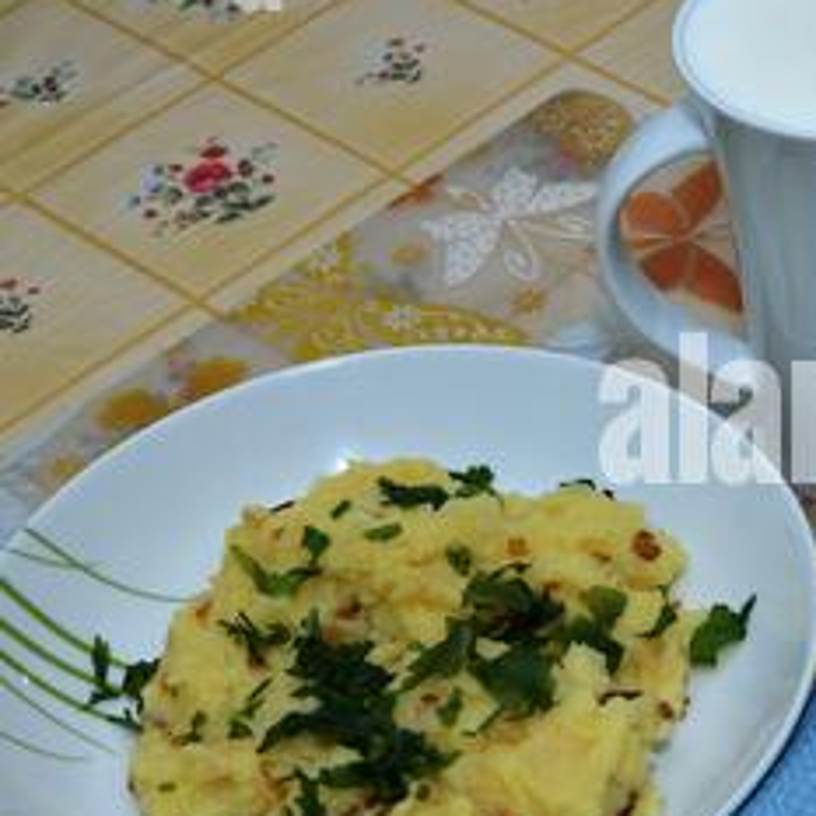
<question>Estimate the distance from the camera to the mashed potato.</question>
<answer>Looks like 78.1 centimetres.</answer>
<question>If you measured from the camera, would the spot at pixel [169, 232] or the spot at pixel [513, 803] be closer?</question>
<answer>The spot at pixel [513, 803] is in front.</answer>
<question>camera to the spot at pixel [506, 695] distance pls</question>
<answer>It's roughly 77.4 centimetres from the lens.</answer>
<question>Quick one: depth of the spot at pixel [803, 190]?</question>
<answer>Somewhere near 79.3 centimetres.</answer>
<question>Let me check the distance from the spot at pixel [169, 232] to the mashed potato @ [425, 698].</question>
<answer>Estimated: 28.9 centimetres.</answer>
